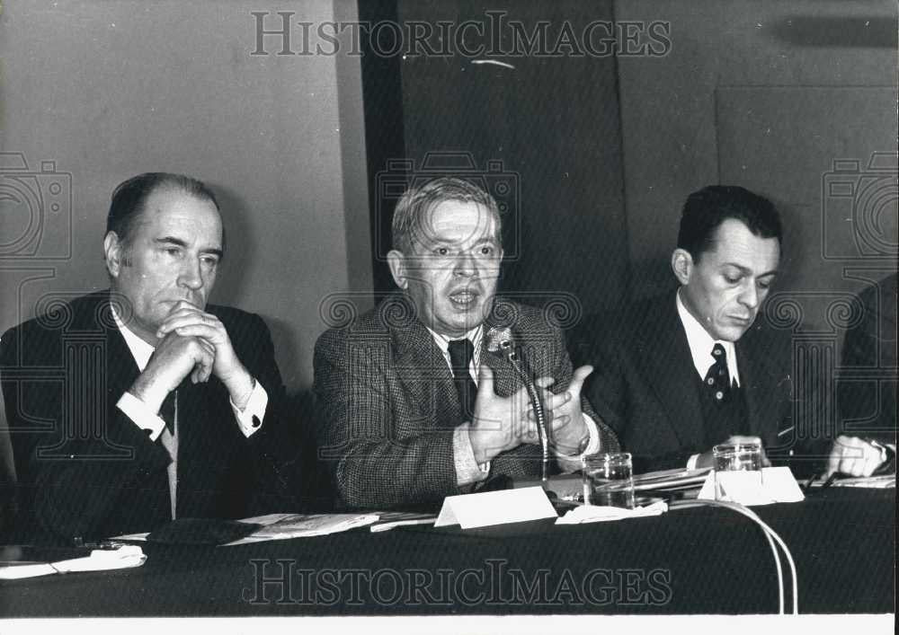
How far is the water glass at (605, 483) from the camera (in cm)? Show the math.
Edges: (608, 452), (608, 506)
True span ≈ 7.8 cm
Span in pixels = 506 − 452 = 54 px
Focal length ≈ 2350 px
Distance = focal length × true span / span in pixels = 2350 × 7.8 / 54 = 339.4 cm
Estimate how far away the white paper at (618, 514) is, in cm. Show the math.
Edges: (557, 518), (668, 509)
True span ≈ 15.4 cm
Span in pixels = √((668 − 557)² + (518 − 509)²) = 111 px
Distance = focal length × true span / span in pixels = 2350 × 15.4 / 111 = 326.0 cm
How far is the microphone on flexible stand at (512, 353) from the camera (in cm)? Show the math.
Edges: (491, 325), (550, 468)
True span ≈ 23.3 cm
Span in pixels = √((550 − 491)² + (468 − 325)²) = 155 px
Distance = focal length × true span / span in pixels = 2350 × 23.3 / 155 = 353.3 cm
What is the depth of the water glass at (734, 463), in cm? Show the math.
Edges: (722, 444), (722, 498)
True span ≈ 8.2 cm
Span in pixels = 498 − 444 = 54 px
Distance = focal length × true span / span in pixels = 2350 × 8.2 / 54 = 356.9 cm
